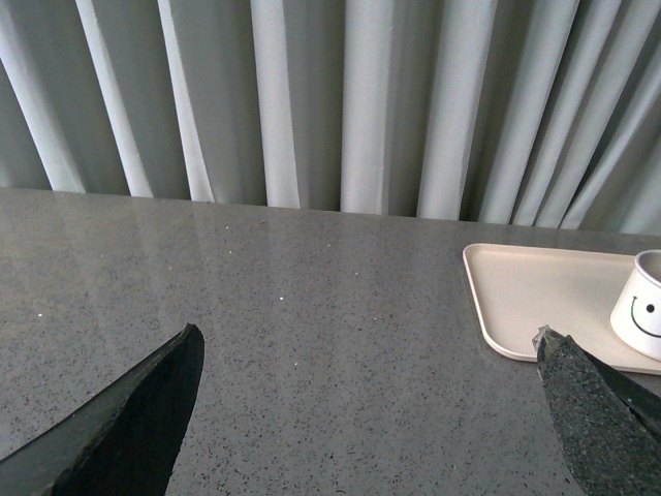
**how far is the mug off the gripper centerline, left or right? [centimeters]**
right: 30.5

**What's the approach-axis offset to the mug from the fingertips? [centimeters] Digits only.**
25.3

